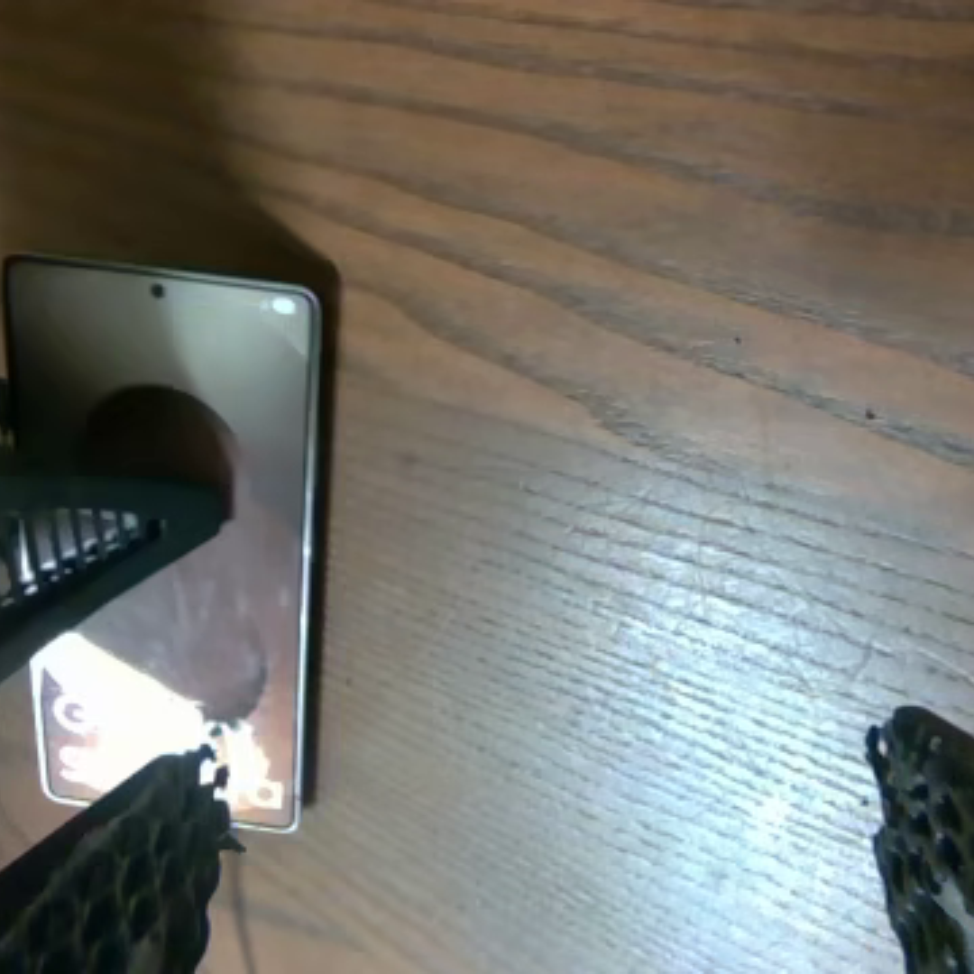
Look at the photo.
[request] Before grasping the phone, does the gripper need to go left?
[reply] yep
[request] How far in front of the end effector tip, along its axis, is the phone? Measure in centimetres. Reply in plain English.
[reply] About 13.1 centimetres along the axis.
